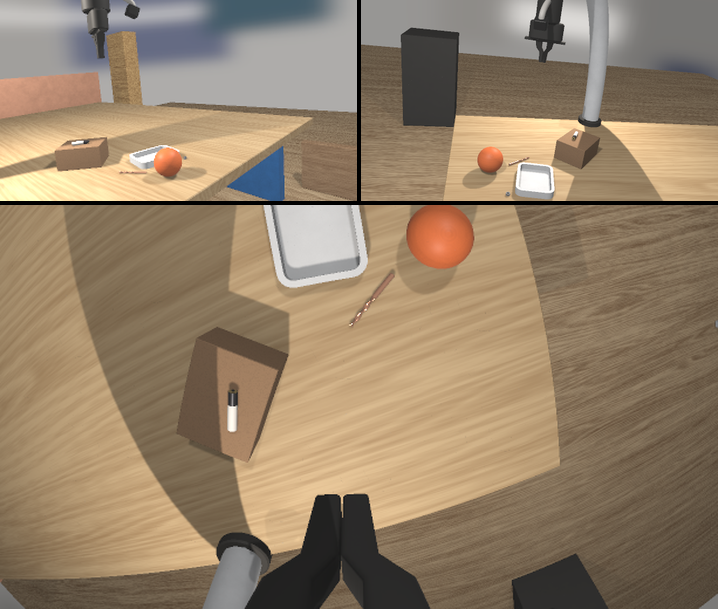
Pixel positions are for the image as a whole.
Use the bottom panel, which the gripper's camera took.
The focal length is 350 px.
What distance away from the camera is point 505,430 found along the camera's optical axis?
430 mm

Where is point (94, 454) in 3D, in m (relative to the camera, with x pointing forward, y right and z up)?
(0.443, -0.423, -0.077)

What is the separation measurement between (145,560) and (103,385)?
35.9 cm

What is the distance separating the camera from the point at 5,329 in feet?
1.155

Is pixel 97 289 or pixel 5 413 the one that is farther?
pixel 5 413

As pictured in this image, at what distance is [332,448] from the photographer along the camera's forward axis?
17.18 inches

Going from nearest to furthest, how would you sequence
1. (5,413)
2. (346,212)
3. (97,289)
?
1. (346,212)
2. (97,289)
3. (5,413)

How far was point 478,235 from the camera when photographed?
0.334 m

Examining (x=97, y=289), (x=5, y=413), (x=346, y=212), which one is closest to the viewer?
(x=346, y=212)

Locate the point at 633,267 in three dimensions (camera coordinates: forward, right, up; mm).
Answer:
(963, 1041, 526)

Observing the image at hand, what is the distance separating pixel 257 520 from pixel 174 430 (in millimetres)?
179

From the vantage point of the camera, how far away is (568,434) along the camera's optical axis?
4.065 feet

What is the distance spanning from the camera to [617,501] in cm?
141.1

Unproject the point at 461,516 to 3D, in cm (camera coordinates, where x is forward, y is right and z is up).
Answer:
(139.0, 43.8, -46.7)

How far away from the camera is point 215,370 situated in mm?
331

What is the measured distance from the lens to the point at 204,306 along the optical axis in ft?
1.187

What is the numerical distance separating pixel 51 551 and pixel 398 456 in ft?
2.813

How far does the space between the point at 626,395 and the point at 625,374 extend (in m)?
0.101

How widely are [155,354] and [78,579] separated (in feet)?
8.355

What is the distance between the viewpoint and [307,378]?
399 mm

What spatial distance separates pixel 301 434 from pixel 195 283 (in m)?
0.223
